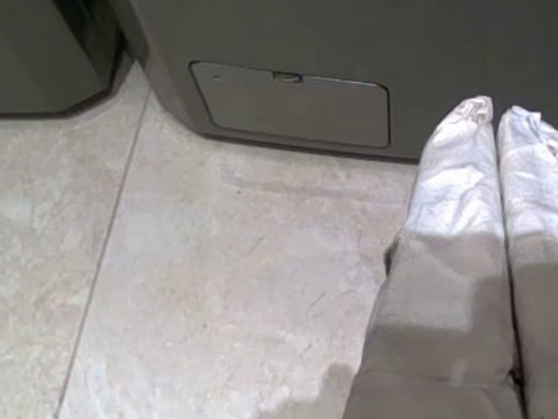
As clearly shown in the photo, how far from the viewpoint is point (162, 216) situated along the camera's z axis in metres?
0.799

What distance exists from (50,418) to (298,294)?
227 millimetres

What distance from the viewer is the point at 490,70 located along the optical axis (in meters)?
0.611

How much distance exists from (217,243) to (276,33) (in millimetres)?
234

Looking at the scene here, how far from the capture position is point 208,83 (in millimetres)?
708

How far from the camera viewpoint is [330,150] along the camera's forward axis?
0.779 meters

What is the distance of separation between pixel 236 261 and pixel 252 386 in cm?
11.4

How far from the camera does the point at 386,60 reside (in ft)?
2.038

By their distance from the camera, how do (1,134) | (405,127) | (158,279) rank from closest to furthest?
(405,127) → (158,279) → (1,134)

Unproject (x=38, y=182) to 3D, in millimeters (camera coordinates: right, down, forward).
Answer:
(-218, -27, 826)

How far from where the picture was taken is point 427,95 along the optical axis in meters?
0.659

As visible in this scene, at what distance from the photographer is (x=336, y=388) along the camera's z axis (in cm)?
71.8

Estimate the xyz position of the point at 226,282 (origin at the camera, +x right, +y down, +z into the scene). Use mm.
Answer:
(-43, 64, 764)

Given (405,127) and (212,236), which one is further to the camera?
(212,236)

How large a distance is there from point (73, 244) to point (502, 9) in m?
0.449

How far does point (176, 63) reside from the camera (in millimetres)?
689

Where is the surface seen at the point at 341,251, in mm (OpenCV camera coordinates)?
(58, 36, 761)

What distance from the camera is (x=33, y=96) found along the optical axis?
79.5cm

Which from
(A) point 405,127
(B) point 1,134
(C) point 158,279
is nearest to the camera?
(A) point 405,127

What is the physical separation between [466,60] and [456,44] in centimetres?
2.1

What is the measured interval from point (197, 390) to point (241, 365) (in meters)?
0.041

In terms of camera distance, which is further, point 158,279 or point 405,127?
point 158,279

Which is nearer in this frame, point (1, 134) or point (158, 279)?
point (158, 279)
